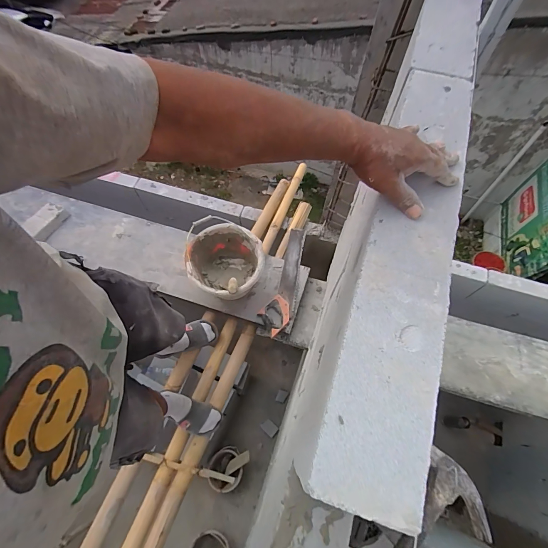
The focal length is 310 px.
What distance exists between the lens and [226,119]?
0.275m

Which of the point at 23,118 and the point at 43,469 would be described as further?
the point at 43,469

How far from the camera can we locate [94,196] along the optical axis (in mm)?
1793

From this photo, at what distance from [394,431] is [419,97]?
0.467 m

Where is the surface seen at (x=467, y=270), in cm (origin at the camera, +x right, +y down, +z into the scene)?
(91.8, -1.9, 149.0)

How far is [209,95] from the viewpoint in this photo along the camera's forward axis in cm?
26.2

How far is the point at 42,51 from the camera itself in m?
0.196

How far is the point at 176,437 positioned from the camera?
112.4 centimetres

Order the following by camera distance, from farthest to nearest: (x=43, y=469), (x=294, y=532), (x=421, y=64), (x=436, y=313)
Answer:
(x=421, y=64) > (x=294, y=532) > (x=436, y=313) > (x=43, y=469)

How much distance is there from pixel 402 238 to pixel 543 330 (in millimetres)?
1875

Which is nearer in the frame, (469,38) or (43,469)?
(43,469)

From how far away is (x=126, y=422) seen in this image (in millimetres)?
598

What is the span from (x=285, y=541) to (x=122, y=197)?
183.4cm

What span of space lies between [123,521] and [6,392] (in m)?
1.186

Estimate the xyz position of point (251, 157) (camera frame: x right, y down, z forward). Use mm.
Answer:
(-22, -117, 316)

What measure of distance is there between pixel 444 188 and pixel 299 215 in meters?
1.228

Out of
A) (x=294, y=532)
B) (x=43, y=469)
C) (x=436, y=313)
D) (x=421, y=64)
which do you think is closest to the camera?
(x=43, y=469)

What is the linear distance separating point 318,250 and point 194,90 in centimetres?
140.0

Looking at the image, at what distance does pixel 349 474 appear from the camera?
0.896 ft

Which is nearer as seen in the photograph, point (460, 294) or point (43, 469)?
point (43, 469)

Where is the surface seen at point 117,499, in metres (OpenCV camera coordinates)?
(-0.544, 0.780, 1.086)

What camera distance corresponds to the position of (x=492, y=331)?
133.5 centimetres

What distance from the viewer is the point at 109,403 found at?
0.347 metres
